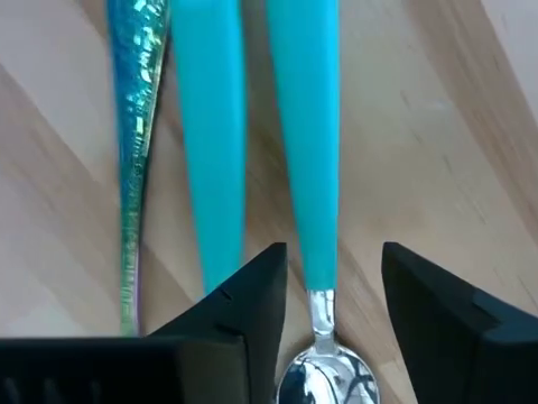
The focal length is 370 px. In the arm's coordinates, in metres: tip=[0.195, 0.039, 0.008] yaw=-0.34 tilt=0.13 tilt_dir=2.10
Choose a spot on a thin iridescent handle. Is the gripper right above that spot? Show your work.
Thin iridescent handle: at (137, 40)
Going straight down, the gripper lands at: (345, 240)
Gap right in the picture ≈ -0.062 m
Gap up in the picture ≈ 0.064 m
Picture right, in the arm's axes = (cos(yaw), sin(yaw)) = (cos(-0.34), sin(-0.34)) = (0.943, -0.333)
Picture up, in the arm's axes = (-sin(yaw), cos(yaw)) = (0.333, 0.943)
Move = gap right × picture right + gap up × picture up = -0.062 × (0.943, -0.333) + 0.064 × (0.333, 0.943) = (-0.037, 0.081) m
Goal = tip + move = (0.195, 0.039) + (-0.037, 0.081) = (0.158, 0.120) m
Distance to move = √((-0.037)² + 0.081²) = 0.089 m
Lined up (within 0.02 m)? 0.089 ≥ 0.02, so no
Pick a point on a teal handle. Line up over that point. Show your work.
Teal handle: at (206, 38)
Going straight down, the gripper lands at: (345, 240)
Gap right in the picture ≈ -0.038 m
Gap up in the picture ≈ 0.062 m
Picture right, in the arm's axes = (cos(yaw), sin(yaw)) = (cos(-0.34), sin(-0.34)) = (0.943, -0.333)
Picture up, in the arm's axes = (-sin(yaw), cos(yaw)) = (0.333, 0.943)
Move = gap right × picture right + gap up × picture up = -0.038 × (0.943, -0.333) + 0.062 × (0.333, 0.943) = (-0.015, 0.071) m
Goal = tip + move = (0.195, 0.039) + (-0.015, 0.071) = (0.180, 0.110) m
Distance to move = √((-0.015)² + 0.071²) = 0.073 m
Already lined up (within 0.02 m)? 0.073 ≥ 0.02, so no
